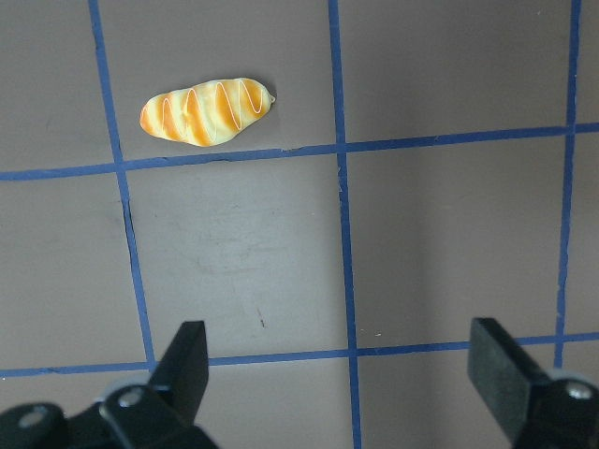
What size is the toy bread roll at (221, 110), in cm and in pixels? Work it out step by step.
Physical size ≈ 13.2 cm
Edges: (146, 130), (272, 97)
Apparent size = sqrt((272 - 146)^2 + (130 - 97)^2) = 130 px
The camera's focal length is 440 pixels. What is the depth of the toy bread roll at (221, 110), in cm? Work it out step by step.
Distance from the camera = focal length * physical size / apparent size = 440 * 13.2 / 130 = 44.7 cm
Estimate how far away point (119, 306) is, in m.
0.51
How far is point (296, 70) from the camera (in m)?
0.45
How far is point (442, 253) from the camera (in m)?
0.49
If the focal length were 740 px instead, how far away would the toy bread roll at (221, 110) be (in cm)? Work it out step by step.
Distance from the camera = focal length * physical size / apparent size = 740 * 13.2 / 130 = 75.1 cm
